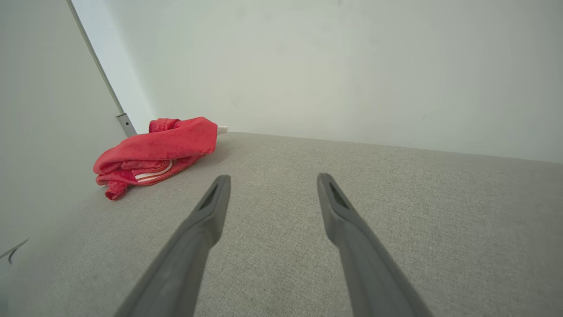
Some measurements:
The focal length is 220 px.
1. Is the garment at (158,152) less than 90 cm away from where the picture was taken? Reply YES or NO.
YES
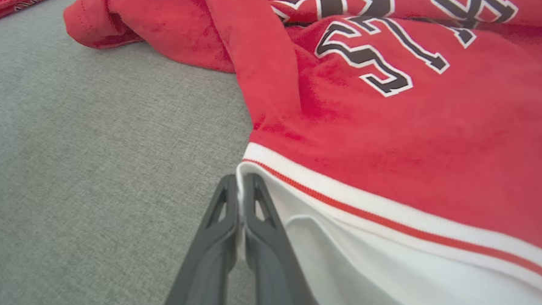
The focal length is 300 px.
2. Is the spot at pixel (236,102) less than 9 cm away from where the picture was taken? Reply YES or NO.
NO
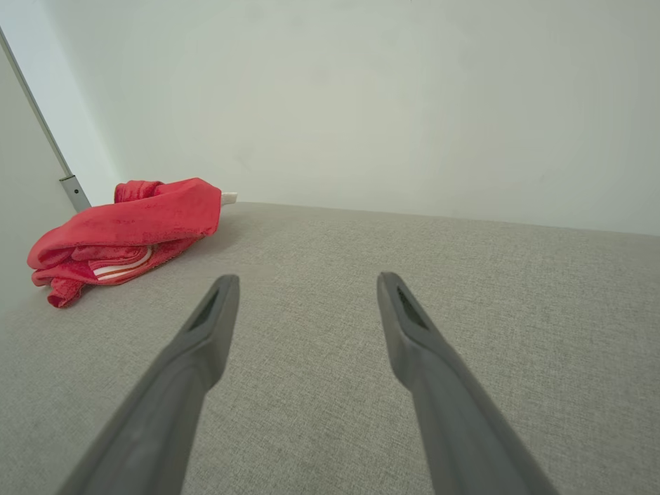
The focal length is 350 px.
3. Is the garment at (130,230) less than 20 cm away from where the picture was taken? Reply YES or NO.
NO
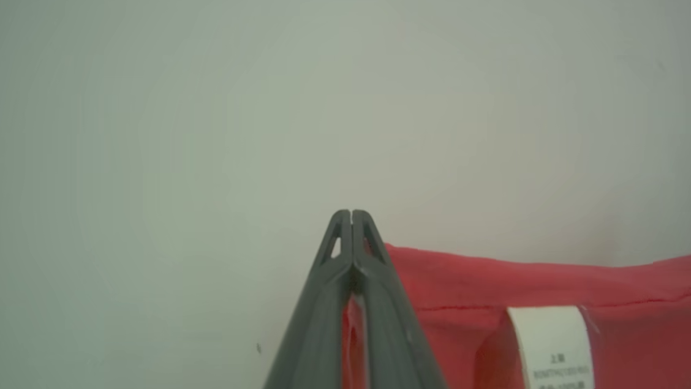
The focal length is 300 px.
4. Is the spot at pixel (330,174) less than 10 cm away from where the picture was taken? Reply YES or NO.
NO
